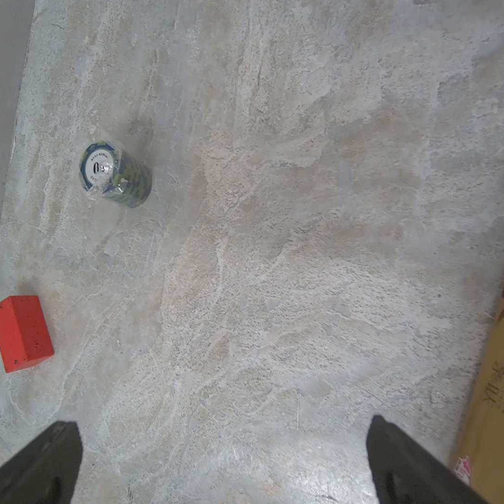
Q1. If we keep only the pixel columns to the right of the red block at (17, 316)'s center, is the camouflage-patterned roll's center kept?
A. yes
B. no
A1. A

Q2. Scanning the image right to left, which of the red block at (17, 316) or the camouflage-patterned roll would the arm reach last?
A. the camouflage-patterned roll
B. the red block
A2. B

